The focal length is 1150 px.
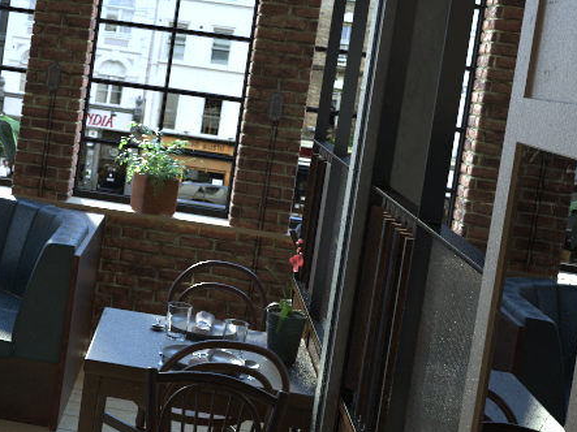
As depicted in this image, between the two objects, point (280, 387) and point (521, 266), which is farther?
point (280, 387)

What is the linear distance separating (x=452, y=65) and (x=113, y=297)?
4078mm

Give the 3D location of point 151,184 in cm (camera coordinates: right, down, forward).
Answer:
(-73, -17, 620)

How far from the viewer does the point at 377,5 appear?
339 centimetres

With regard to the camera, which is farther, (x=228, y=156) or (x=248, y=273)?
(x=228, y=156)

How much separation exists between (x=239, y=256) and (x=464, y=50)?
3901 mm

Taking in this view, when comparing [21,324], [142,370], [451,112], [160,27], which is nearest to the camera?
[451,112]

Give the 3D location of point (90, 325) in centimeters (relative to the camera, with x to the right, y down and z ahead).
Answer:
(-108, 61, 631)

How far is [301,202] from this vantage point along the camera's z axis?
6636 mm

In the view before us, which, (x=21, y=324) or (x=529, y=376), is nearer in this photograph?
(x=529, y=376)

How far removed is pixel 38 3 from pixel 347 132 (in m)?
2.57

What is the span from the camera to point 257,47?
621 centimetres

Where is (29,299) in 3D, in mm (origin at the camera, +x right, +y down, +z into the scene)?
(-1123, 376, 4974)

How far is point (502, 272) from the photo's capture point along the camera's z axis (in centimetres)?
191

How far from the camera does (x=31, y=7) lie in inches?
251

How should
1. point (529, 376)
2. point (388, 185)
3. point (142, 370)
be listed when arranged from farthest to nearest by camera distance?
point (142, 370) → point (388, 185) → point (529, 376)

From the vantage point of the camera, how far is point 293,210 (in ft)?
21.8

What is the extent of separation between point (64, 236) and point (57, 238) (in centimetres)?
9

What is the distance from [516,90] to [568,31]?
0.70 ft

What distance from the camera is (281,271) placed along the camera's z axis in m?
6.38

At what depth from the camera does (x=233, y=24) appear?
21.2ft

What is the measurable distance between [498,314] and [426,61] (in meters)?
1.48

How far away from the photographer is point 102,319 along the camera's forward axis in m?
4.15
